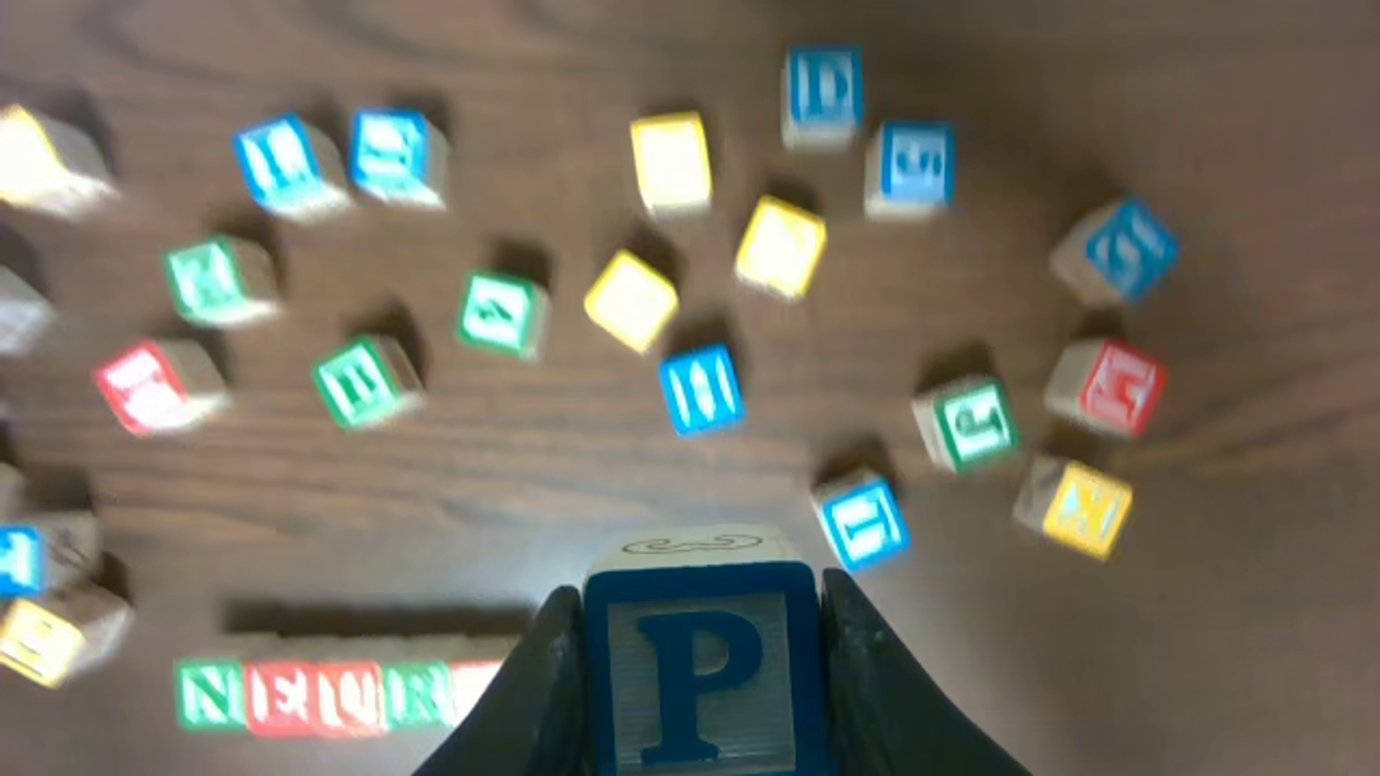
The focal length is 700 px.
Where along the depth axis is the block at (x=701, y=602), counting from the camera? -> 3.3 inches
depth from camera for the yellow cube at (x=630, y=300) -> 11.7 inches
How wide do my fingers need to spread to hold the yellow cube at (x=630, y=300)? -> 1.3 inches
